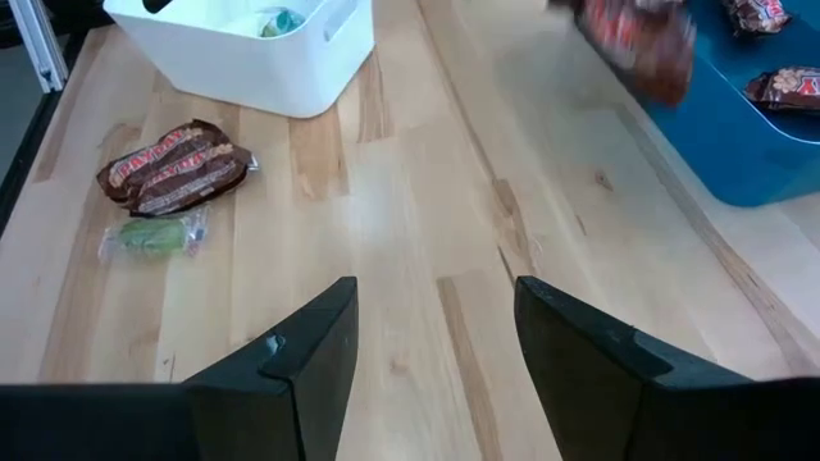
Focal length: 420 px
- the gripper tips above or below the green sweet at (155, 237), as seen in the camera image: Below
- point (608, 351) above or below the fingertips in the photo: Below
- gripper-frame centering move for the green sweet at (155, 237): Left 0.19 metres / down 0.05 metres
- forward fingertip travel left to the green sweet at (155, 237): 0.17 metres
